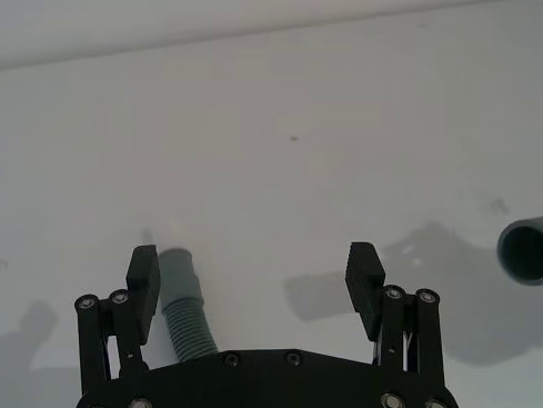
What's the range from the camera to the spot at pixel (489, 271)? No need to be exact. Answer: Seen from the camera, the spot at pixel (489, 271) lies at a depth of 322 mm.
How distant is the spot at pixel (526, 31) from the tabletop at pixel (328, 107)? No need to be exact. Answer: The distance of the tabletop at pixel (328, 107) from the spot at pixel (526, 31) is about 292 mm.
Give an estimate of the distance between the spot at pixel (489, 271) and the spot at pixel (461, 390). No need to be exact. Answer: The direct distance between the spot at pixel (489, 271) and the spot at pixel (461, 390) works out to 91 mm.
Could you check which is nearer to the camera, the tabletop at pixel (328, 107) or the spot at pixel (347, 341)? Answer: In the depth comparison of the tabletop at pixel (328, 107) and the spot at pixel (347, 341), the closer one is the spot at pixel (347, 341).
